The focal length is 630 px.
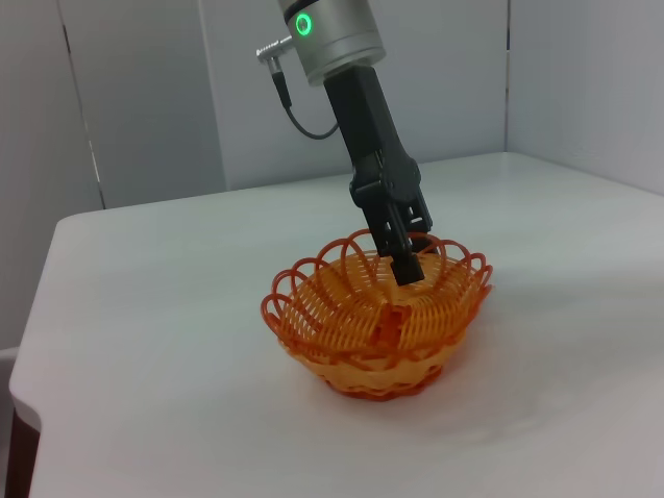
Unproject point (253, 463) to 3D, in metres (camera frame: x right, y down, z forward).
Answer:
(-0.036, 0.100, 0.296)

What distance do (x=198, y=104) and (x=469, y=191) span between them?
533mm

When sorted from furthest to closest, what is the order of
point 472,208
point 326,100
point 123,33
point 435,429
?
point 123,33 > point 326,100 > point 472,208 > point 435,429

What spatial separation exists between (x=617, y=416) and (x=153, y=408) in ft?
0.781

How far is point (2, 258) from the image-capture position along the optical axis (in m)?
1.060

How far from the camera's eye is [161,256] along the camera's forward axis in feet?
1.902

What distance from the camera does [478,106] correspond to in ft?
2.810

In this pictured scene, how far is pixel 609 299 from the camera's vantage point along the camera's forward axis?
42.4 centimetres

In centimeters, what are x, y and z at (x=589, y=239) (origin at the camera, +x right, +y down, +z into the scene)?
(21.7, -0.8, 53.4)

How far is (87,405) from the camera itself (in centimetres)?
35.4

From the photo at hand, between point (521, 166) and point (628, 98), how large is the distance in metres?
0.164

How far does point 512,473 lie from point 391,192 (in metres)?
0.162

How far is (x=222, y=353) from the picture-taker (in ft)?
1.301

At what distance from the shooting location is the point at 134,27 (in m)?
0.986

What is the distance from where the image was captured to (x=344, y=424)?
0.317 metres

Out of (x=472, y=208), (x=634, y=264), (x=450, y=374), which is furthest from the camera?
(x=472, y=208)

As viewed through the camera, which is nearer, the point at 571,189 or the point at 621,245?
the point at 621,245

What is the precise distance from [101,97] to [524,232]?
2.405ft

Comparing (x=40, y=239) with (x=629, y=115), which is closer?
(x=629, y=115)

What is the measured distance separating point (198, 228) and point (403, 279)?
333 mm

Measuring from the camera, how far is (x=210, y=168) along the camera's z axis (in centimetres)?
108.7

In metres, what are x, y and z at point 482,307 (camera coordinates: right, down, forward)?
(0.102, 0.040, 0.428)

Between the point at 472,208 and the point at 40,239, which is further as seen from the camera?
the point at 40,239
